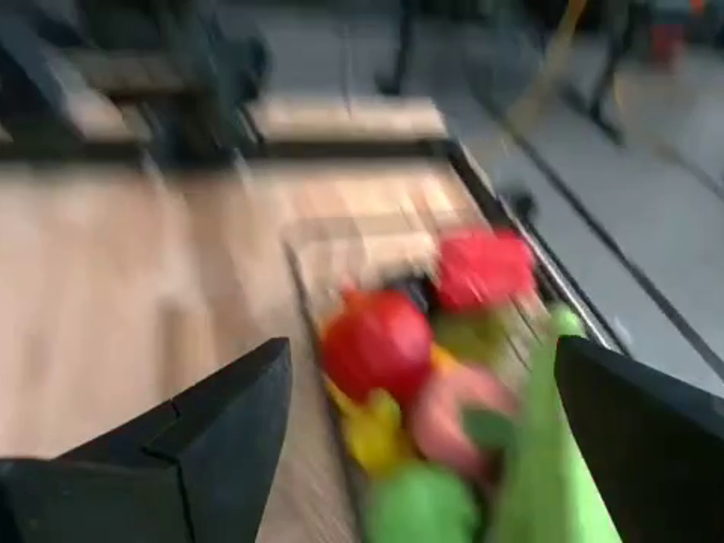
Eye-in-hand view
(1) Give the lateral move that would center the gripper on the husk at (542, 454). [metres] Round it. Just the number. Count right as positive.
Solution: +0.07
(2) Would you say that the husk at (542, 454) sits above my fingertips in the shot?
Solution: no
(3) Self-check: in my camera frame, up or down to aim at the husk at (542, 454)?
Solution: down
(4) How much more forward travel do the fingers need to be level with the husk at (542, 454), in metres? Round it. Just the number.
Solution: 0.10
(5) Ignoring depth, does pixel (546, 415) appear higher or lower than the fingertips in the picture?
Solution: lower
